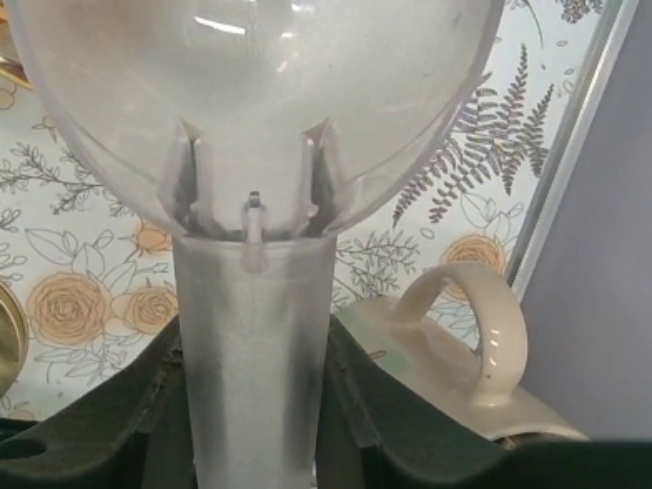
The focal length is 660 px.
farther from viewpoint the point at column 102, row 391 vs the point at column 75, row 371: point at column 75, row 371
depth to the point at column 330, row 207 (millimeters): 89
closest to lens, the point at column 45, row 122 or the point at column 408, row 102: point at column 408, row 102
